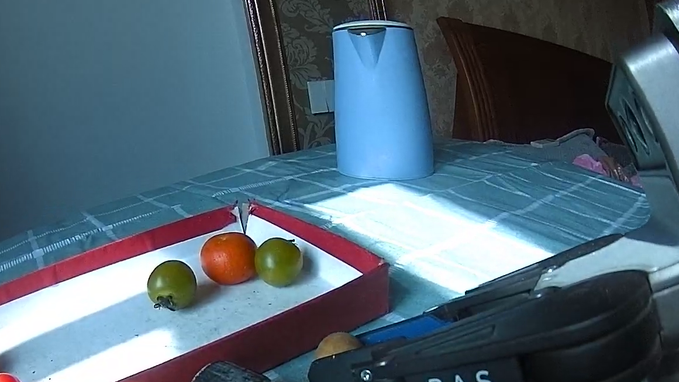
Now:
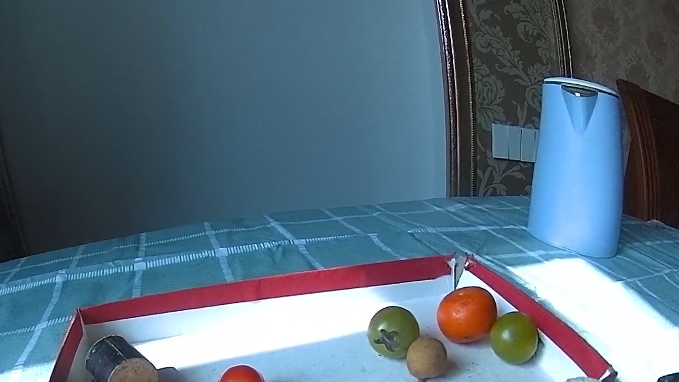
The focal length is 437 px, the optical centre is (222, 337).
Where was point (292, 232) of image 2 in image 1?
[103, 221]
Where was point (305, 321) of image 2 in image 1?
[100, 292]
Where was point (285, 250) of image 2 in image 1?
[94, 238]
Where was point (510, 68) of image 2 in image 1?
[321, 27]
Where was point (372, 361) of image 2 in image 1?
[156, 311]
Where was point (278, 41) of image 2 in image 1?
[90, 45]
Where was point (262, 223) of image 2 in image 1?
[79, 219]
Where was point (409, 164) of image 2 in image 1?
[230, 136]
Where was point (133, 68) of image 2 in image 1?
out of view
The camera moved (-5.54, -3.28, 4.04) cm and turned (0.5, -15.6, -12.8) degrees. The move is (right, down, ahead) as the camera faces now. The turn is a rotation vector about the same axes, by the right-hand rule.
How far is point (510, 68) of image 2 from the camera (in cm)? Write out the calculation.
Match in image 1: (321, 27)
Lens distortion: too large to triangulate
Depth ≈ 76.1 cm
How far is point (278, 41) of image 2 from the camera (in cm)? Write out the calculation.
Match in image 1: (90, 45)
Lens distortion: too large to triangulate
Depth ≈ 92.2 cm
